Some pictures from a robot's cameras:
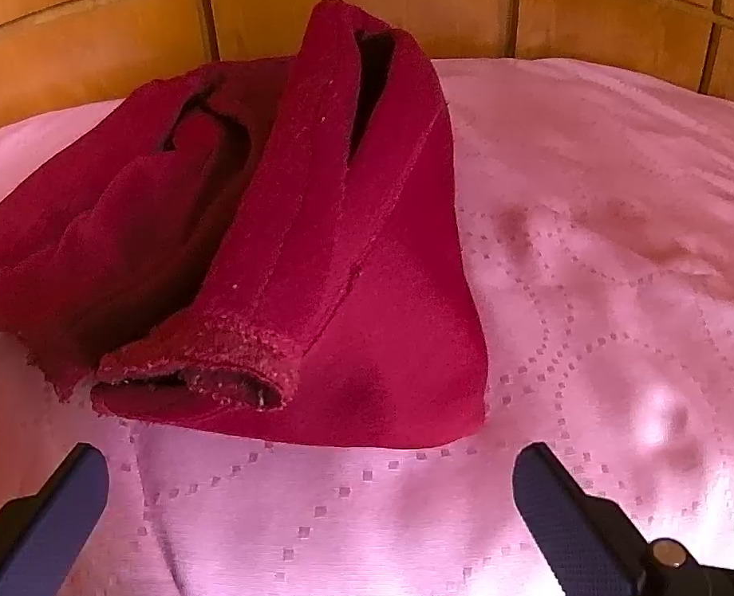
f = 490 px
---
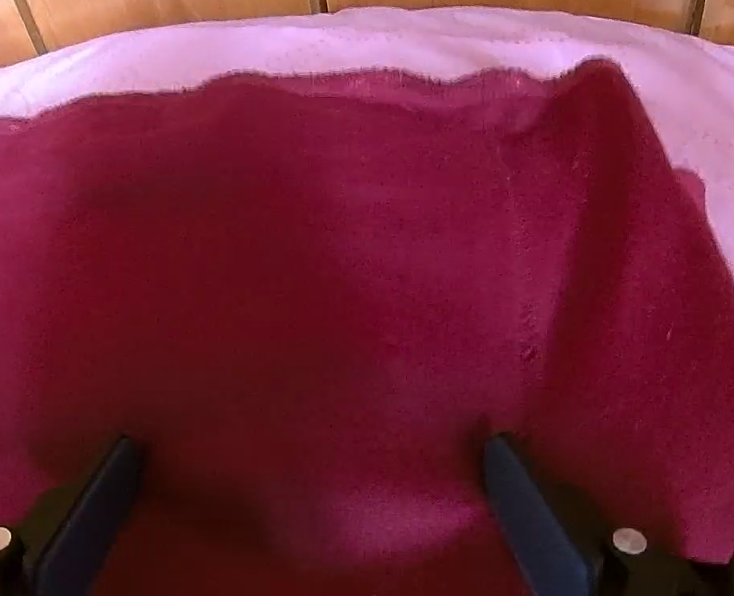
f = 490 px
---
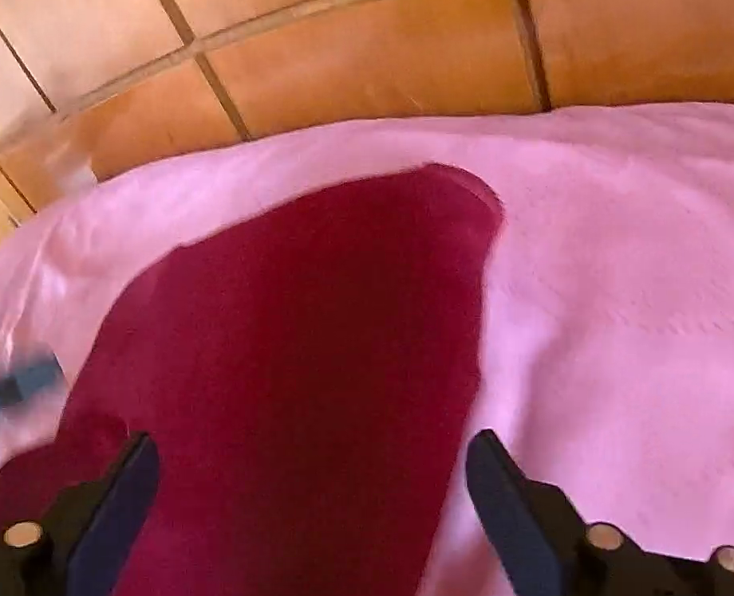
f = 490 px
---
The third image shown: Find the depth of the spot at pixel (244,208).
Approximately 19.9 inches
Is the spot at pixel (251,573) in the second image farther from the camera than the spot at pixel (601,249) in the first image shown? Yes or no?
No
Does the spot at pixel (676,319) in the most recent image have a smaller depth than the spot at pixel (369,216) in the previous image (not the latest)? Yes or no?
No
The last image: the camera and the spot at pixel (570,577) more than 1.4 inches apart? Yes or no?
Yes
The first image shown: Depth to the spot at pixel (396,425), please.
Approximately 6.9 inches
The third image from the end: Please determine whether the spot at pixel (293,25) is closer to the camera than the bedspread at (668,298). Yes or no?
No
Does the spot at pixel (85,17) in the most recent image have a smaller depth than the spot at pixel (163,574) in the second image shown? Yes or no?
No
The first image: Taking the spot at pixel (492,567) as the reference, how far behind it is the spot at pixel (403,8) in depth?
Approximately 15.2 inches
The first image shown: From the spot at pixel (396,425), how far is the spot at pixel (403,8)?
Approximately 21.7 inches
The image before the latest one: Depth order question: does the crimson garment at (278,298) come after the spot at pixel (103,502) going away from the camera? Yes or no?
Yes
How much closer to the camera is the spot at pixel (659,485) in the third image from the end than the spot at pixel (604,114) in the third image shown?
7.9 inches
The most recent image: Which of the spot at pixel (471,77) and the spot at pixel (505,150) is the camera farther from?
The spot at pixel (471,77)
